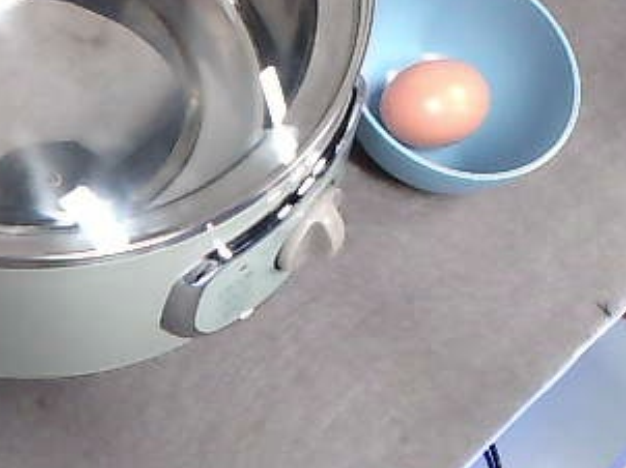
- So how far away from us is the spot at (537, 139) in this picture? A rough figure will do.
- 451 millimetres.
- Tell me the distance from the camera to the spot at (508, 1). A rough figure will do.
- 476 millimetres.
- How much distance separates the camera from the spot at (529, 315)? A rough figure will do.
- 467 millimetres.
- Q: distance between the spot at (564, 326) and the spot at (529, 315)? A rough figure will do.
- 19 millimetres.
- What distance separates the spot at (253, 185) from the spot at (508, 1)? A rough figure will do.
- 219 millimetres.
